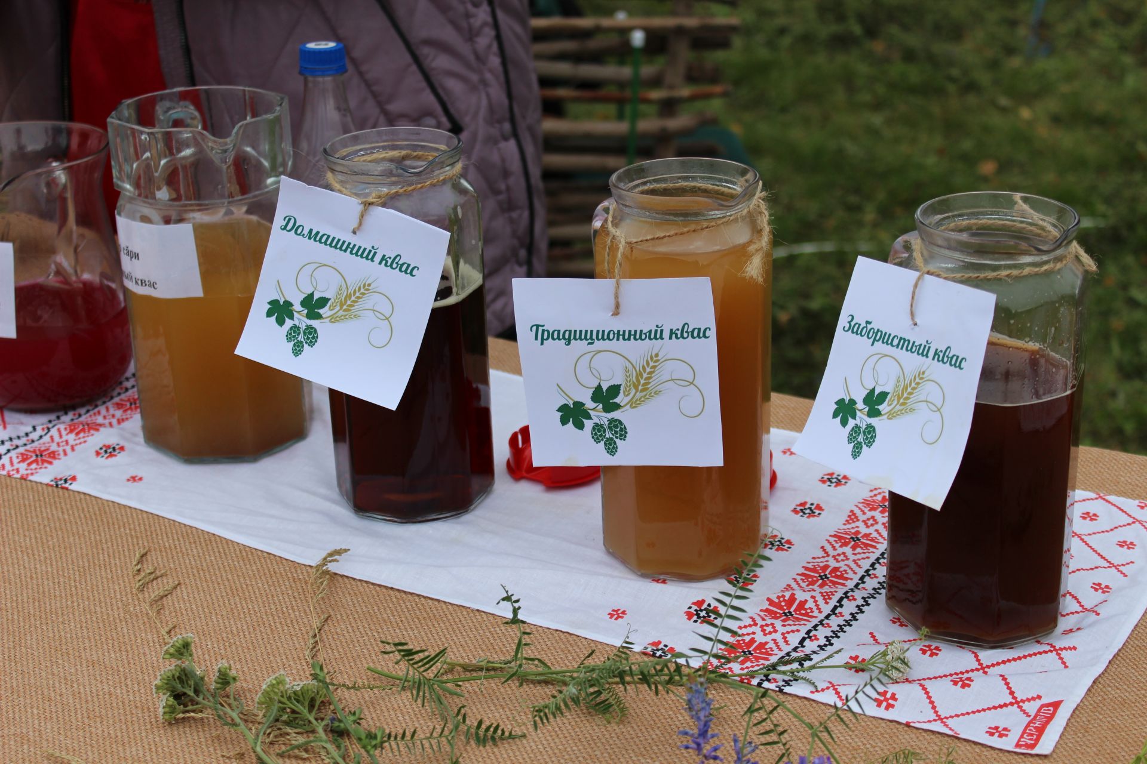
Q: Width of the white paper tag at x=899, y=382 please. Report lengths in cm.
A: My estimate is 8.3 centimeters.
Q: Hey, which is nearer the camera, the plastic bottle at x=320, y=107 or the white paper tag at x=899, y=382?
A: The white paper tag sits closer.
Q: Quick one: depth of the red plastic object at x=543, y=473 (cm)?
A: 121.6 centimeters from the camera.
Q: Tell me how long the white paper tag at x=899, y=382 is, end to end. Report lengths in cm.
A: 11.8 centimeters.
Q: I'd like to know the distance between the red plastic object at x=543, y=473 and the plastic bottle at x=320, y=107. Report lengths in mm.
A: They're about 303 millimeters apart.
